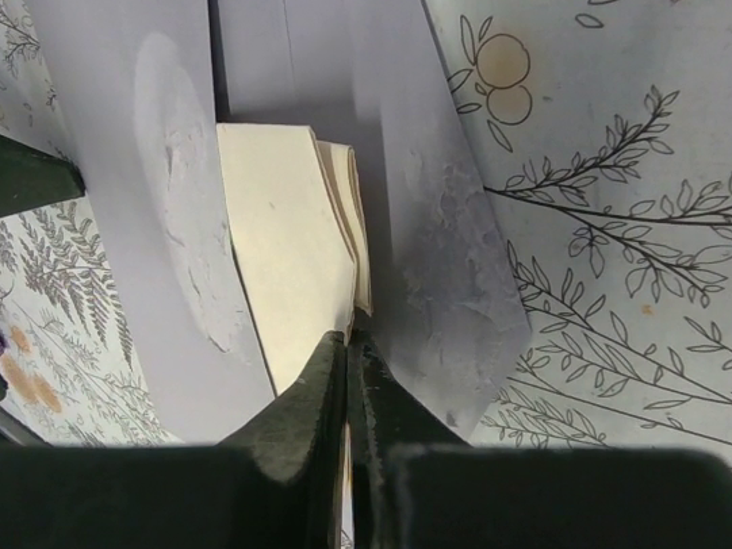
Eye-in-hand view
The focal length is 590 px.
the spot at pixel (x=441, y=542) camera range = 1.2 in
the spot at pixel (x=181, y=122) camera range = 6.4 in
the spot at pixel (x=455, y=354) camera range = 5.6 in
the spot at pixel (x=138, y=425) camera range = 11.3 in
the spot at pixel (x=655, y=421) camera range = 4.7 in
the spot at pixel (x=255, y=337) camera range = 7.4 in
